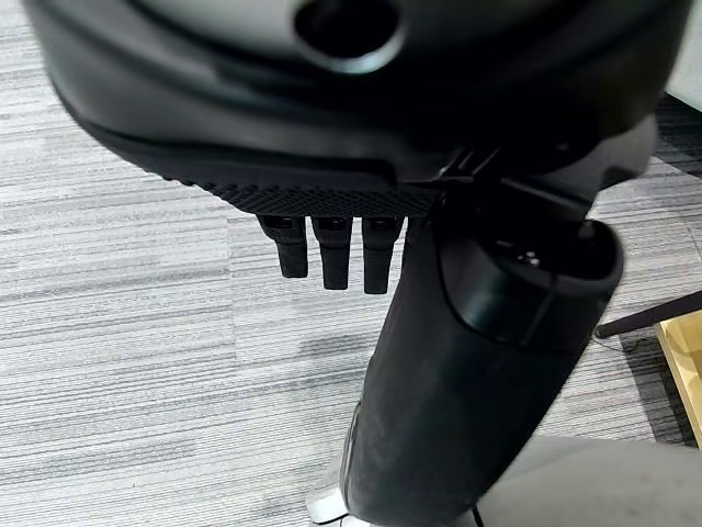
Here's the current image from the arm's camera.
(1) From the camera, how far is the spot at pixel (x=320, y=200)? Reply in plain English.
Solution: Close to 3.0 inches.
(2) What is the true 3D distance from the spot at pixel (x=289, y=472) to the spot at pixel (x=566, y=391)? Reply in plain English.
Solution: Straight line: 18.5 inches.
(3) Between the spot at pixel (x=668, y=291) and the spot at pixel (x=290, y=444), which is at greater depth? Reply in plain English.
Solution: My answer is the spot at pixel (x=668, y=291).
(4) Which is farther from the spot the photo was taken from, the spot at pixel (x=289, y=472) or the spot at pixel (x=328, y=203)? Reply in plain English.
Solution: It would be the spot at pixel (x=289, y=472).
(5) Of the spot at pixel (x=293, y=171) and the spot at pixel (x=566, y=391), which is a longer way from the camera? Reply in plain English.
Solution: Looks like the spot at pixel (x=566, y=391).
